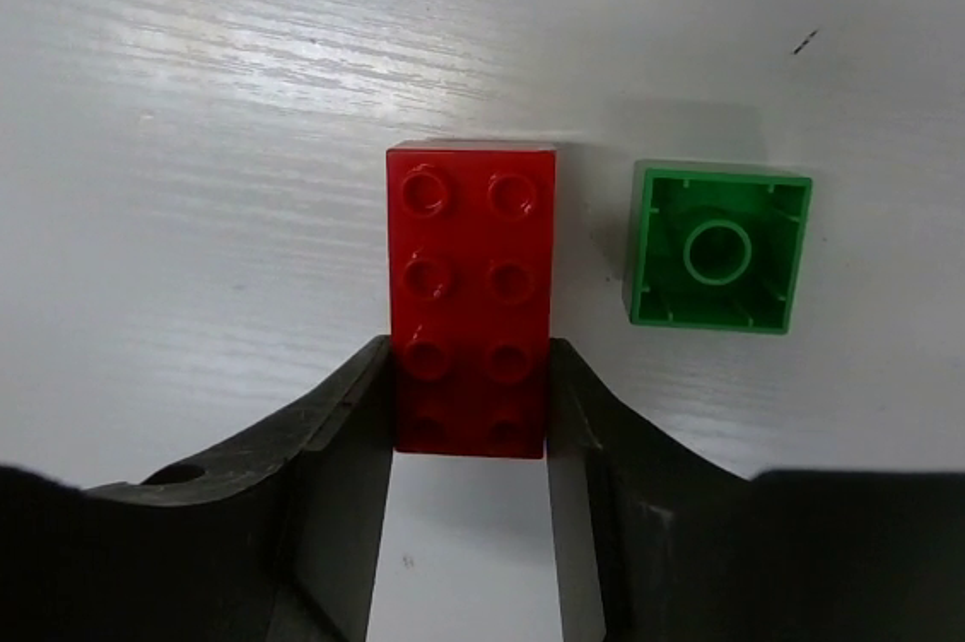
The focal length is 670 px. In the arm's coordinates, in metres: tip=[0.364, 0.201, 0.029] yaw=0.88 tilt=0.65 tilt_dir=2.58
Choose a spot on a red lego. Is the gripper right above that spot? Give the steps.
Red lego: at (468, 204)
Spot straight below the gripper: (470, 354)
Offset right in the picture ≈ 0.002 m
Offset up in the picture ≈ 0.035 m
Picture right, in the arm's axes = (cos(yaw), sin(yaw)) = (cos(0.88), sin(0.88)) = (0.637, 0.771)
Picture up, in the arm's axes = (-sin(yaw), cos(yaw)) = (-0.771, 0.637)
Move = offset right × picture right + offset up × picture up = 0.002 × (0.637, 0.771) + 0.035 × (-0.771, 0.637) = (-0.026, 0.024) m
Target = tip + move = (0.364, 0.201) + (-0.026, 0.024) = (0.338, 0.225) m
Length of the move = √((-0.026)² + 0.024²) = 0.035 m
Lined up (within 0.02 m)? 0.035 ≥ 0.02, so no
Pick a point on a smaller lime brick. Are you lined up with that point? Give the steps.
Smaller lime brick: at (714, 229)
Spot straight below the gripper: (470, 354)
Offset right in the picture ≈ 0.050 m
Offset up in the picture ≈ 0.029 m
Picture right, in the arm's axes = (cos(yaw), sin(yaw)) = (cos(0.88), sin(0.88)) = (0.637, 0.771)
Picture up, in the arm's axes = (-sin(yaw), cos(yaw)) = (-0.771, 0.637)
Move = offset right × picture right + offset up × picture up = 0.050 × (0.637, 0.771) + 0.029 × (-0.771, 0.637) = (0.009, 0.057) m
Target = tip + move = (0.364, 0.201) + (0.009, 0.057) = (0.373, 0.258) m
Length of the move = √(0.009² + 0.057²) = 0.058 m
Lined up (within 0.02 m)? 0.058 ≥ 0.02, so no
